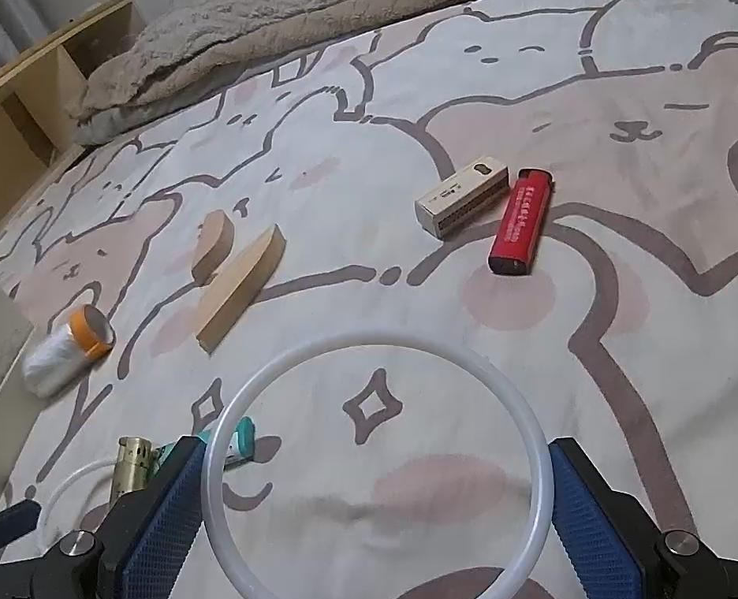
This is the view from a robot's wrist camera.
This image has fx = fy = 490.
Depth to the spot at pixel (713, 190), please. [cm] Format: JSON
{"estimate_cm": 19.8}
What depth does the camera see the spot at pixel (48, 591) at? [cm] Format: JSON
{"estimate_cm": 5.2}
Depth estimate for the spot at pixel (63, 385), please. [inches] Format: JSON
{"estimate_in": 13.2}
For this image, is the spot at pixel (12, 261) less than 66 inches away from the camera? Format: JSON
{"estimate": true}
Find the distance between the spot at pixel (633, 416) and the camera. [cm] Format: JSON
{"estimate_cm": 14.7}
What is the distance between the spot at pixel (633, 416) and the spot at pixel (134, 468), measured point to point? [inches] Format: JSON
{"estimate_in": 8.9}
